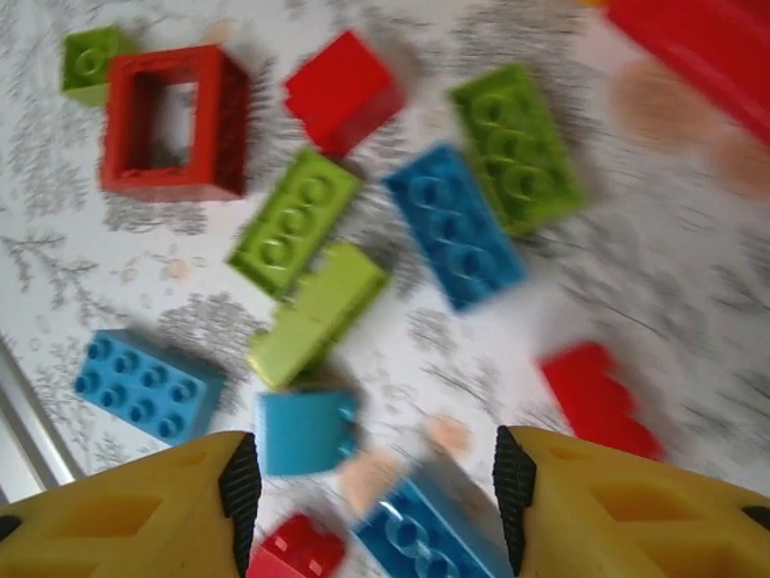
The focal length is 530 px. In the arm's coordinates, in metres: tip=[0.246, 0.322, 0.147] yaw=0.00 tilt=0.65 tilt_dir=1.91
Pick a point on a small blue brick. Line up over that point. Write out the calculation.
Small blue brick: at (305, 429)
Going straight down, the gripper lands at: (452, 388)
Gap right in the picture ≈ -0.055 m
Gap up in the picture ≈ -0.014 m
Picture right, in the arm's axes = (cos(yaw), sin(yaw)) = (cos(0.00), sin(0.00)) = (1.000, 0.000)
Picture up, in the arm's axes = (-sin(yaw), cos(yaw)) = (0.000, 1.000)
Move = gap right · picture right + gap up · picture up = -0.055 · (1.000, 0.000) + (-0.014) · (0.000, 1.000) = (-0.055, -0.014) m
Target = tip + move = (0.246, 0.322) + (-0.055, -0.014) = (0.191, 0.308) m
Length of the move = √((-0.055)² + (-0.014)²) = 0.057 m
Lined up before the move (within 0.02 m)? 0.057 ≥ 0.02, so no
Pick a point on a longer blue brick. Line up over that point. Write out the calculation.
Longer blue brick: at (434, 531)
Going straight down, the gripper lands at: (452, 388)
Gap right in the picture ≈ -0.007 m
Gap up in the picture ≈ -0.050 m
Picture right, in the arm's axes = (cos(yaw), sin(yaw)) = (cos(0.00), sin(0.00)) = (1.000, 0.000)
Picture up, in the arm's axes = (-sin(yaw), cos(yaw)) = (0.000, 1.000)
Move = gap right · picture right + gap up · picture up = -0.007 · (1.000, 0.000) + (-0.050) · (0.000, 1.000) = (-0.007, -0.050) m
Target = tip + move = (0.246, 0.322) + (-0.007, -0.050) = (0.239, 0.272) m
Length of the move = √((-0.007)² + (-0.050)²) = 0.050 m
Lined up before the move (within 0.02 m)? 0.050 ≥ 0.02, so no
